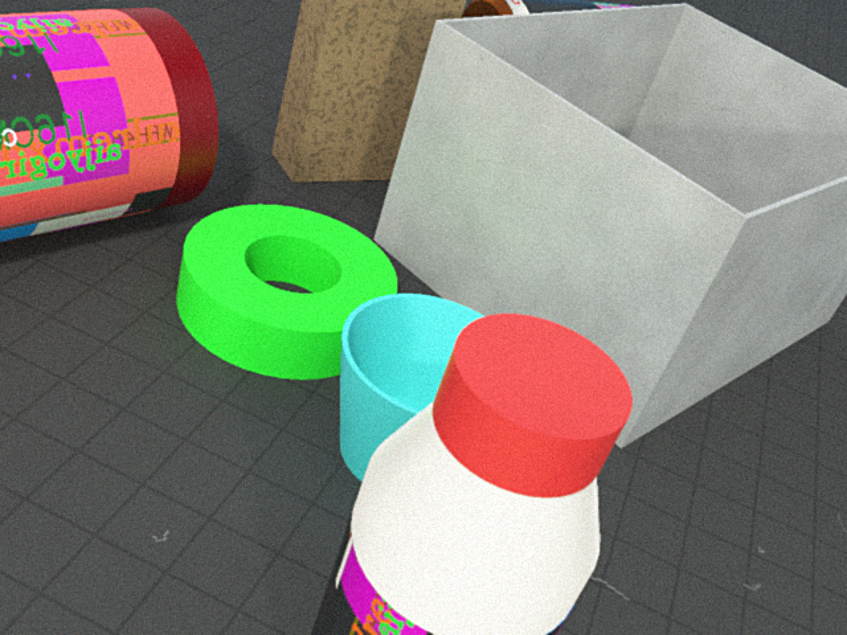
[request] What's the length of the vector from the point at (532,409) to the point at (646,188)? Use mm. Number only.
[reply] 152
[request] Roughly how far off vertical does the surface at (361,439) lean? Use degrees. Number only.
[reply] 12
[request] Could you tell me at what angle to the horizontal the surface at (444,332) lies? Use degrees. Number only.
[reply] 79
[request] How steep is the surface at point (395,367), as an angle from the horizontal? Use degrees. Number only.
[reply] 78
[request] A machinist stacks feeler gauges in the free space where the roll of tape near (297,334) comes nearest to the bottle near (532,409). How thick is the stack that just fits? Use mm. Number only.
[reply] 91
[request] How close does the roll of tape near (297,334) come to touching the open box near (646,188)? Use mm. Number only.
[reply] 25
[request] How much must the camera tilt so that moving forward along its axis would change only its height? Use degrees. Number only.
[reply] 55
